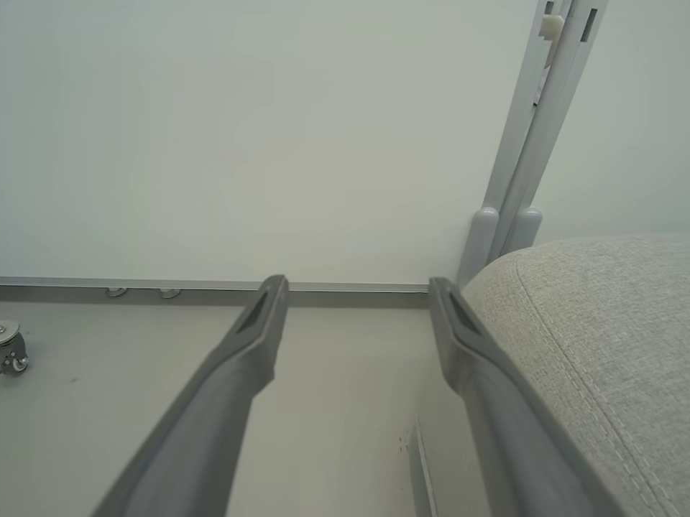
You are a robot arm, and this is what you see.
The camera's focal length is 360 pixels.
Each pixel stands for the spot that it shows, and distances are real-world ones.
I'd like to know the distance between pixel (x=635, y=477) and pixel (x=645, y=484).
Around 0.4 centimetres.
depth of pixel (x=432, y=65)
About 39.6 centimetres from the camera.
Distance of pixel (x=478, y=231) from camera < 23 centimetres?
No
Could you check which is nearer to the camera, pixel (x=645, y=484) or pixel (x=220, y=252)?
Pixel (x=645, y=484) is nearer.
Going by depth from the camera, is pixel (x=279, y=179) the nearer one relative to pixel (x=635, y=477)?
No
Depth estimate for pixel (x=79, y=38), please.
About 36.8 centimetres from the camera.
How much is the distance from pixel (x=220, y=252) to pixel (x=279, y=179)?
About 15.9 centimetres apart.
